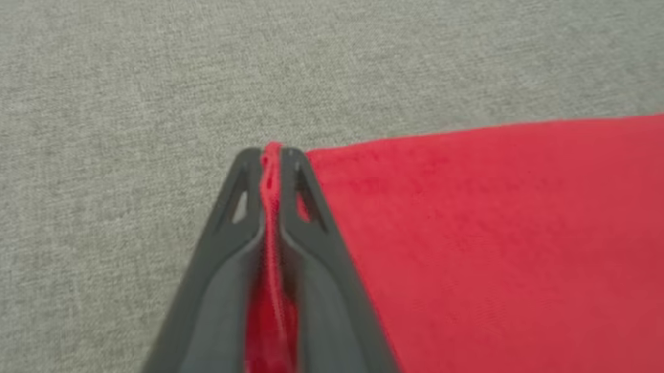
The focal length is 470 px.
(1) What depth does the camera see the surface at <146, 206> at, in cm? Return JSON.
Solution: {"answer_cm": 13.4}
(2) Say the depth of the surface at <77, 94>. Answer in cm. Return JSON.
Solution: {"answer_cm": 15.1}
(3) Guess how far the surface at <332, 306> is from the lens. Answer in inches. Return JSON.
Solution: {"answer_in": 2.8}
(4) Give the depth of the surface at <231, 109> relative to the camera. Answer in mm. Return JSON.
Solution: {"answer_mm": 157}
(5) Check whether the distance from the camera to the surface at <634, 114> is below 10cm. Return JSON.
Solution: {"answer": false}
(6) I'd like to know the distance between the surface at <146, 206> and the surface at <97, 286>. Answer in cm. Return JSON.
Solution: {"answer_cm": 2.6}
